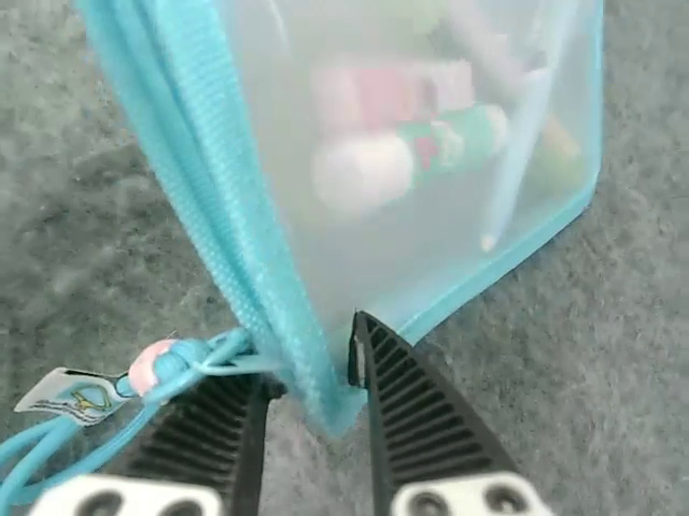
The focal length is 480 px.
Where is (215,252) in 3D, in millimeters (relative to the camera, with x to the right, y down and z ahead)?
(-30, -1, 104)

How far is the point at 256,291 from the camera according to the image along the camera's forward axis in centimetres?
10.5

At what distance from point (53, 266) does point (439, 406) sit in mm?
160

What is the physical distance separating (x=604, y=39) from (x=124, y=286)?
273 mm

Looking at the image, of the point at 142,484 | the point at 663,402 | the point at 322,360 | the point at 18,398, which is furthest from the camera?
the point at 663,402

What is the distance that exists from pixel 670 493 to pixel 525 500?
0.203m

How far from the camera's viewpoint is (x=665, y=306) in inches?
9.52

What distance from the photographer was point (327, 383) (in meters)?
0.121

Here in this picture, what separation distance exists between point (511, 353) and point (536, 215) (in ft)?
0.209

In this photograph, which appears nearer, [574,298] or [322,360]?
[322,360]

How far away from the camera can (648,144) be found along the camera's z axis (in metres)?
0.260

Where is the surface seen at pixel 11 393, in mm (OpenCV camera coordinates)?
(-123, 49, 174)

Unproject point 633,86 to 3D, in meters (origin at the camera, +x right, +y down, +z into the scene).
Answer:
(0.152, -0.094, 0.265)

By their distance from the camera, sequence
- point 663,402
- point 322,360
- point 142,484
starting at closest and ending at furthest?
point 142,484, point 322,360, point 663,402

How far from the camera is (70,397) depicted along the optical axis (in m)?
0.173

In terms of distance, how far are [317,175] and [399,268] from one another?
4.8cm

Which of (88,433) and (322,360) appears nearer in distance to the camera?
(322,360)

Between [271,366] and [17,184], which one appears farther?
[17,184]

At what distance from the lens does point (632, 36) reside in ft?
0.895

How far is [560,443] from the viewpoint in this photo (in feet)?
0.709

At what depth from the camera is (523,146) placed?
0.723ft

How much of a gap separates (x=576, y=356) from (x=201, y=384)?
7.28 inches

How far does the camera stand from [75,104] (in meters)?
0.197
